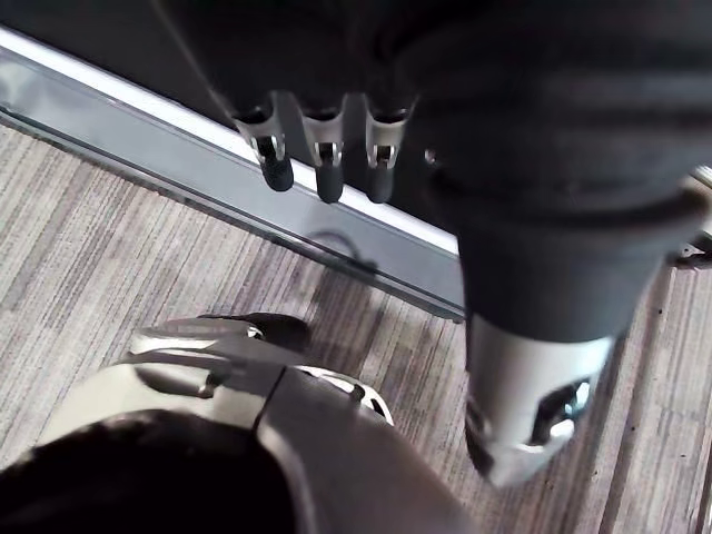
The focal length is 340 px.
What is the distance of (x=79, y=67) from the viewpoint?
41.3cm

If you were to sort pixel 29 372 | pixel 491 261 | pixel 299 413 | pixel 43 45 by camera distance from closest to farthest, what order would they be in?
pixel 491 261
pixel 299 413
pixel 43 45
pixel 29 372

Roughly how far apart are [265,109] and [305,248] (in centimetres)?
31.6

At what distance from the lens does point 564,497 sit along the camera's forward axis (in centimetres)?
58.1

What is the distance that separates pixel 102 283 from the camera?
509 millimetres

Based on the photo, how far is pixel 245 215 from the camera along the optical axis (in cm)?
42.5

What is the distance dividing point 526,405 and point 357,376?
0.49 m

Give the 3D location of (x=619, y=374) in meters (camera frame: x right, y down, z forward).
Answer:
(0.473, 0.184, 0.635)

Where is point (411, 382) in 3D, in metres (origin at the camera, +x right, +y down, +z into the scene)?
(0.075, 0.178, 0.567)

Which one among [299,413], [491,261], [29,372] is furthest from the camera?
[29,372]

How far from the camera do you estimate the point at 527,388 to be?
0.264ft

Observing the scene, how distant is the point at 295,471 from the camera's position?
106mm

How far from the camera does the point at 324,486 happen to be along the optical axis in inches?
3.99

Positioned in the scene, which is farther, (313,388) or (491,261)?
(313,388)

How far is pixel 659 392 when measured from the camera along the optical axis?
0.64 m

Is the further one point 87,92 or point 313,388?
point 87,92

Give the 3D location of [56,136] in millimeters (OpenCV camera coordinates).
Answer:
(-381, -171, 413)

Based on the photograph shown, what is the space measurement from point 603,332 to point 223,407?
4.81 inches

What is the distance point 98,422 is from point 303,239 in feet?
1.05

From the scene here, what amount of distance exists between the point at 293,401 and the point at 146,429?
5.1cm

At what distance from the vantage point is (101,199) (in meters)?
0.53

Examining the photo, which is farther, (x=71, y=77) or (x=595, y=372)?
(x=71, y=77)

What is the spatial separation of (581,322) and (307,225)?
1.283 feet
